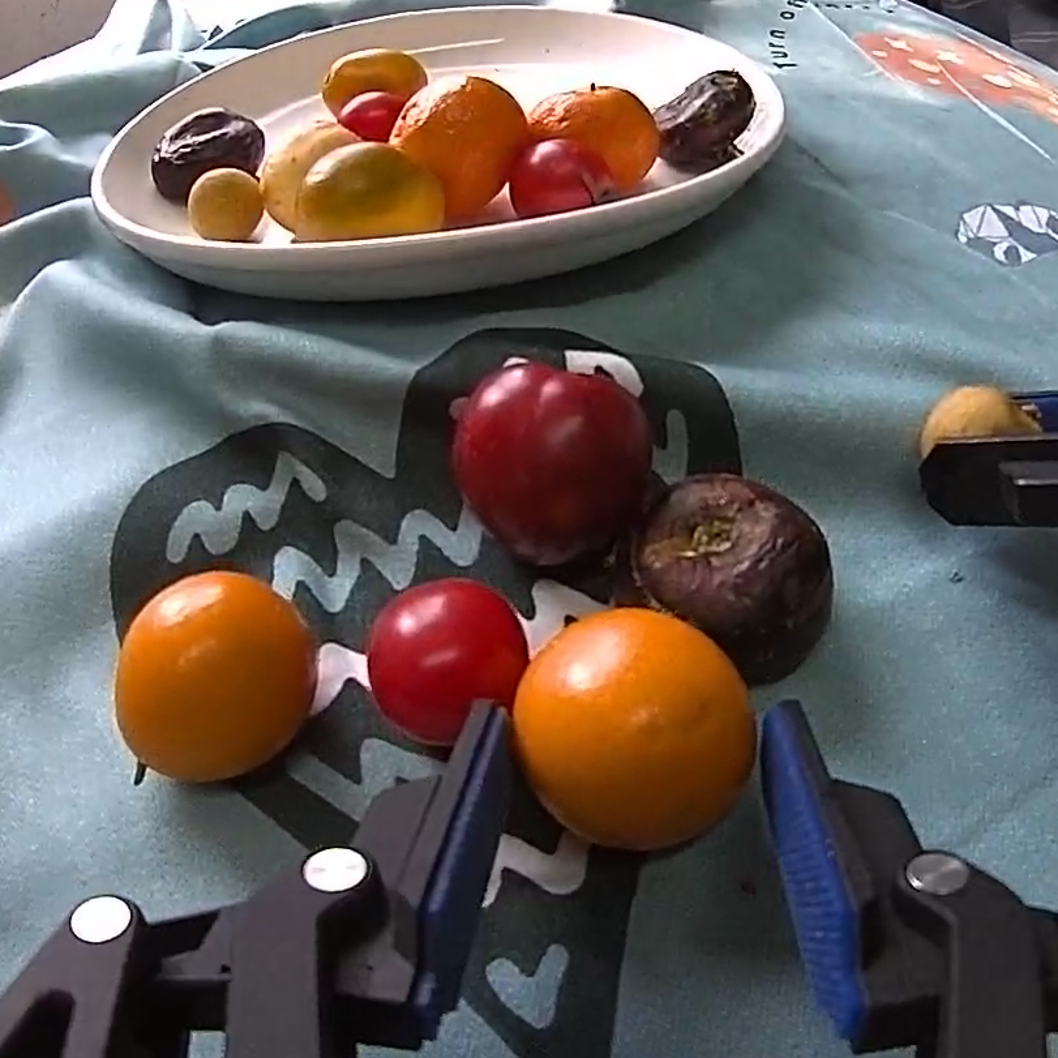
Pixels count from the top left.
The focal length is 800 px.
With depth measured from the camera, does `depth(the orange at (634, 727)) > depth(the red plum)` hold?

No.

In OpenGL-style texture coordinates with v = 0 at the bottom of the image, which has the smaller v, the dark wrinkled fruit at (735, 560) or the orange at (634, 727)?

The orange.

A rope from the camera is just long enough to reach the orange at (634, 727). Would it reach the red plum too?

No.

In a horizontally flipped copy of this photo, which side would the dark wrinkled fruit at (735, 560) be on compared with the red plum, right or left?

Left.

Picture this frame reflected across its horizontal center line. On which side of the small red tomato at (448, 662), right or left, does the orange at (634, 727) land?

Right.

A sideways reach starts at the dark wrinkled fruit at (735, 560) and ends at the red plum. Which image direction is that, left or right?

Left.

